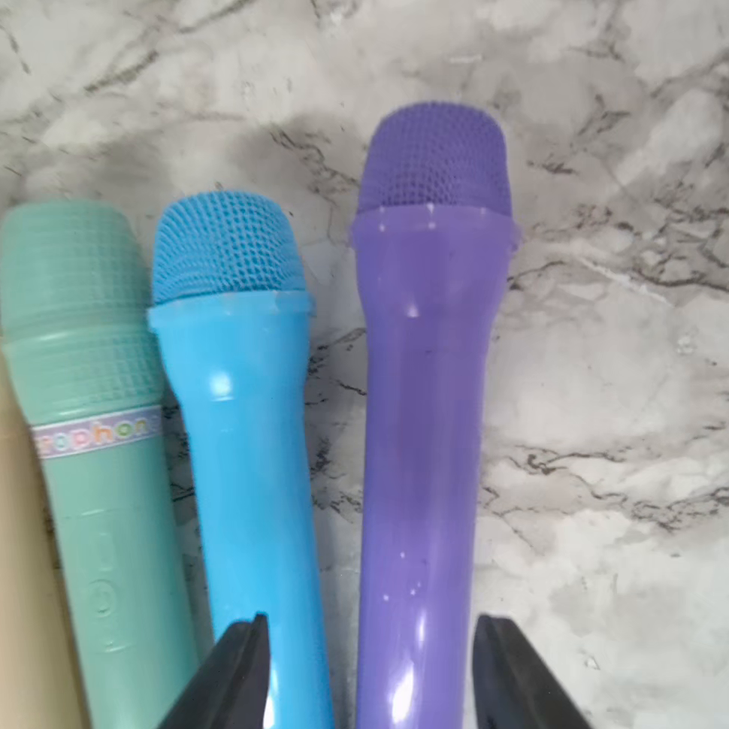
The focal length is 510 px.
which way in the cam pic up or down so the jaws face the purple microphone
up
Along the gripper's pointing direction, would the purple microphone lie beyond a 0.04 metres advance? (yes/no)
yes
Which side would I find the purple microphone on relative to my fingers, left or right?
right
